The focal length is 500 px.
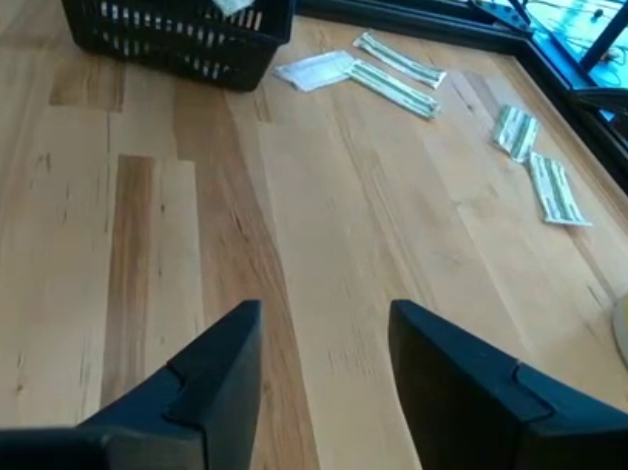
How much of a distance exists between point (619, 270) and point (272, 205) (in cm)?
25.0

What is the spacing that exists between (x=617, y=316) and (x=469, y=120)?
0.653ft

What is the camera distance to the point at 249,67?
34.0 cm

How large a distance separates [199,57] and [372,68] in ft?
0.56

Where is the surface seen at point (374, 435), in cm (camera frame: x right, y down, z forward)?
(2.6, 8.9, 22.3)

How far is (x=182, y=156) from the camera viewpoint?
30.3cm

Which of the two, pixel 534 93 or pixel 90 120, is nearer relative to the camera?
pixel 90 120

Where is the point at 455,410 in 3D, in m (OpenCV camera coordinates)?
(0.021, 0.026, 0.075)

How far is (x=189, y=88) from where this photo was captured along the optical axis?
0.35m

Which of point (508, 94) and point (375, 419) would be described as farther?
point (508, 94)

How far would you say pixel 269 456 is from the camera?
203 mm

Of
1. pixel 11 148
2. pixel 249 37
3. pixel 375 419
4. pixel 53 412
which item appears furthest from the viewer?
pixel 249 37

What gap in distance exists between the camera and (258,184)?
306 mm

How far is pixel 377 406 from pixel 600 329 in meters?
0.17

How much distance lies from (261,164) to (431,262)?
0.12 metres

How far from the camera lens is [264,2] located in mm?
404

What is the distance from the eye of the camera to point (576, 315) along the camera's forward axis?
1.036 ft

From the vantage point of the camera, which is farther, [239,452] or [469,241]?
[469,241]

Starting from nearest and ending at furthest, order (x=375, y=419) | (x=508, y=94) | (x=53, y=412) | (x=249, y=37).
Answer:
(x=53, y=412) < (x=375, y=419) < (x=249, y=37) < (x=508, y=94)

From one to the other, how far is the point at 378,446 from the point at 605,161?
0.36 metres

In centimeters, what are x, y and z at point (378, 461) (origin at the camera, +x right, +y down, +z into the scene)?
(2.8, 9.8, 21.6)

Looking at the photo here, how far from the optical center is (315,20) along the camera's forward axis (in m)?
0.48

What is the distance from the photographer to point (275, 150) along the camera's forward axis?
0.33m
